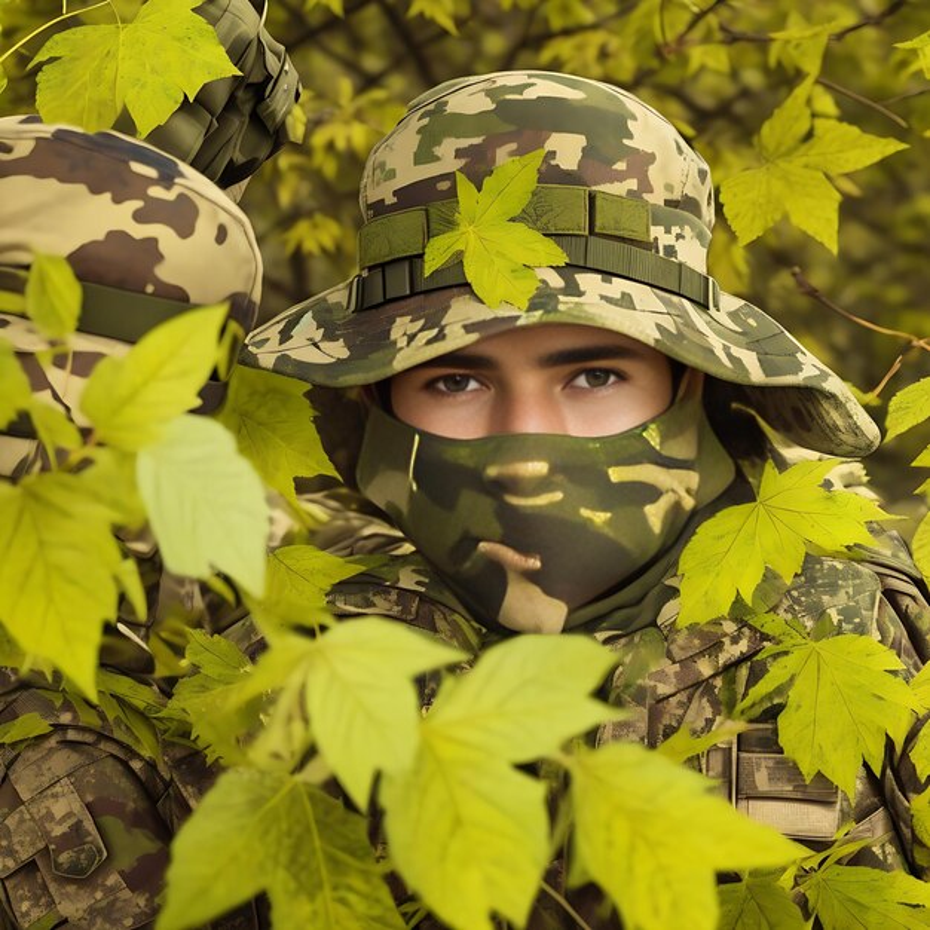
From this vantage point, how far off is the hat band at (x=578, y=257), in centimetres? Answer: 88.3cm
So how far away from us is the hat brim at (x=581, y=303) in this picture, in centimetres? Answer: 86.2cm
I'm wondering how far the camouflage face mask at (x=542, y=505) is from the camouflage boonie hat at (x=600, y=232). (Unit: centimetres) Answer: 13.1cm
